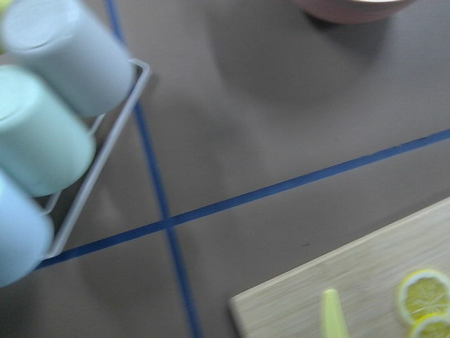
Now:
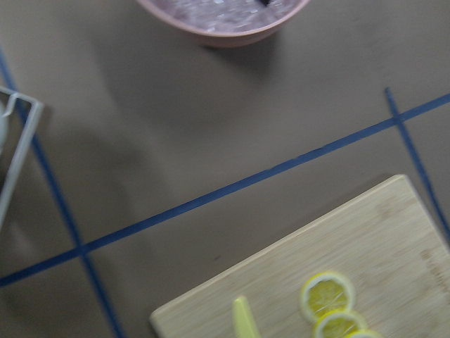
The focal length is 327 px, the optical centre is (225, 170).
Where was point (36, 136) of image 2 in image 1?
[139, 103]
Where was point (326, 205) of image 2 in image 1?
[429, 197]
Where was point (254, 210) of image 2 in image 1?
[353, 196]
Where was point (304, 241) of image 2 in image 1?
[407, 233]
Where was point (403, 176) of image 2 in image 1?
out of view
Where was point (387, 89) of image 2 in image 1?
out of view
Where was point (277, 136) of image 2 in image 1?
[379, 122]
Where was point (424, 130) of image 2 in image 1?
out of view
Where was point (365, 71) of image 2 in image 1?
out of view
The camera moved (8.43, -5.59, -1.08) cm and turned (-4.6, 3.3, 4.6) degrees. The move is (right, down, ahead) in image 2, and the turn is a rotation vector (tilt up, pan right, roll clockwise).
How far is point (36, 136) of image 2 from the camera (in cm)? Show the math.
Match in image 1: (139, 103)
Lens distortion: small
With the camera's turn undone = (139, 103) rotated by (4.6, -3.3, -4.6) degrees = (110, 82)
Disparity in x = 110 - 36 = 74 px
Pixels from centre = 110 - 225 = -115 px
Depth = (focal length * move right - pixels from centre * move ahead) / disparity = (327 * 8.43 - (-115) * (-1.08)) / 74 = (2756.61 - 124.2) / 74 = 2632.41 / 74 = 35.6 cm
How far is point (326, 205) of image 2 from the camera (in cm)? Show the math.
Match in image 1: (429, 197)
Lens distortion: small
With the camera's turn undone = (429, 197) rotated by (4.6, -3.3, -4.6) degrees = (404, 155)
Disparity in x = 404 - 326 = 78 px
Pixels from centre = 404 - 225 = 179 px
Depth = (focal length * move right - pixels from centre * move ahead) / disparity = (327 * 8.43 - 179 * (-1.08)) / 78 = (2756.61 - (-193.32)) / 78 = 2949.93 / 78 = 37.8 cm
